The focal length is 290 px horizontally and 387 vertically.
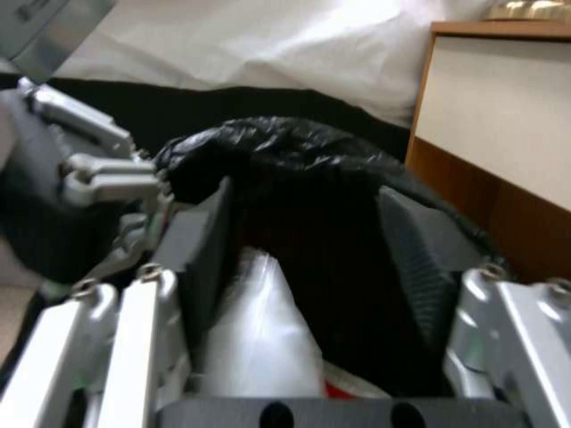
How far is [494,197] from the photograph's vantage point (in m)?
0.73

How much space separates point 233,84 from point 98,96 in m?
0.23

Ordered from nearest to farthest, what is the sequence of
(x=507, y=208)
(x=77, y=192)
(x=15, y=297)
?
(x=77, y=192) → (x=15, y=297) → (x=507, y=208)

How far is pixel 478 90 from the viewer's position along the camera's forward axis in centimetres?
47.4

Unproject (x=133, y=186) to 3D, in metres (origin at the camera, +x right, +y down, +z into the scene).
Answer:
(-0.073, -0.009, 0.138)

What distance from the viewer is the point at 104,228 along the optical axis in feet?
0.41

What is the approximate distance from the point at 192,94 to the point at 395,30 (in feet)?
1.27

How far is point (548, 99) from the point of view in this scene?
1.261ft

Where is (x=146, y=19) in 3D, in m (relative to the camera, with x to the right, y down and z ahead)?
(-0.216, -0.224, 0.444)

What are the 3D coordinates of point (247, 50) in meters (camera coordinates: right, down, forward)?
(-0.066, -0.207, 0.490)

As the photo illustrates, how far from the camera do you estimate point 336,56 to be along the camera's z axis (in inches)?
20.70

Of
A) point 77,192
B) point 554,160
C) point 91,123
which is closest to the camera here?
point 77,192

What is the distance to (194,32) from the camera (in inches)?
18.43

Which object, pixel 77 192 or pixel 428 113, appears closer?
pixel 77 192

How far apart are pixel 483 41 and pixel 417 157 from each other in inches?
7.92

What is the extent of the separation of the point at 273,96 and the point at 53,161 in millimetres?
464

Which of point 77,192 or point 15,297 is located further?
point 15,297

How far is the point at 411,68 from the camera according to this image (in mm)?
575

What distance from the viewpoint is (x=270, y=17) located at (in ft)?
1.61

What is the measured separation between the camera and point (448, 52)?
52.3 cm

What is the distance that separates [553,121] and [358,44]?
11.91 inches

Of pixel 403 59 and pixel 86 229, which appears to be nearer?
pixel 86 229

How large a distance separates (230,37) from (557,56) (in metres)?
0.46
